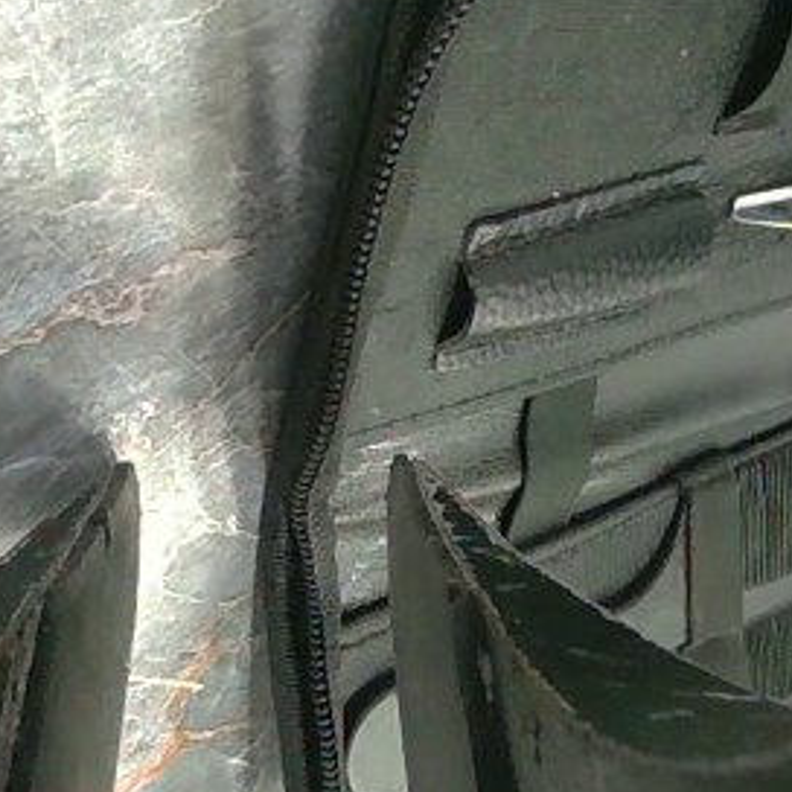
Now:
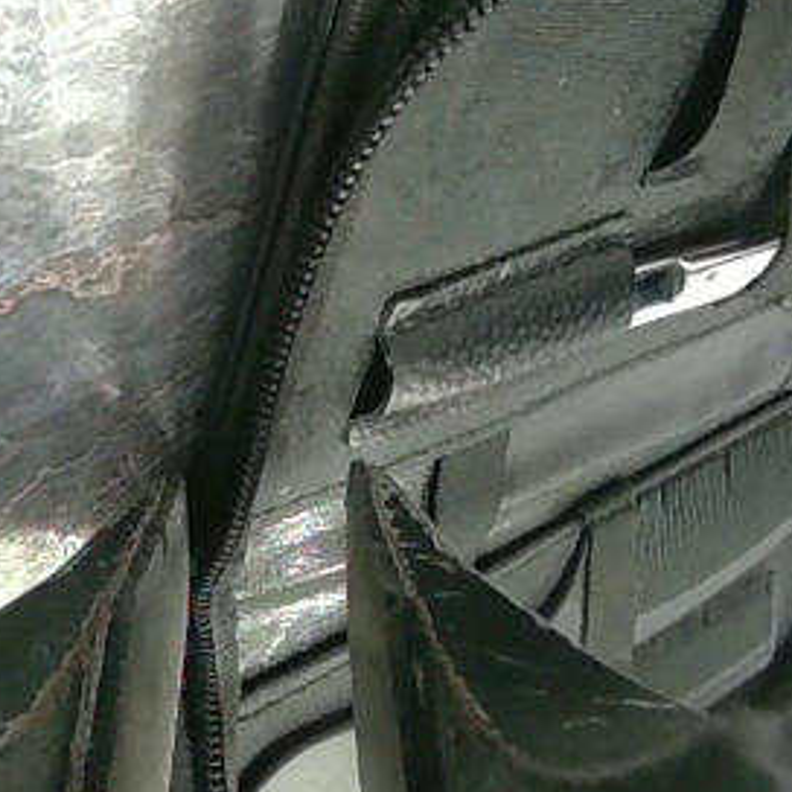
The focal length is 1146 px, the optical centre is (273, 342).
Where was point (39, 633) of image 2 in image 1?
on the gripper
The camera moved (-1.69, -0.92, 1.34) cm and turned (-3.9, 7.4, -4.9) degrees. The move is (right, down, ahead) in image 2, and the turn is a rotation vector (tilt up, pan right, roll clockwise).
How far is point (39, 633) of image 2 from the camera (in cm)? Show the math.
In image 1: it moves with the camera, so can't triangulate
Depth by eye ≈ 8.9 cm
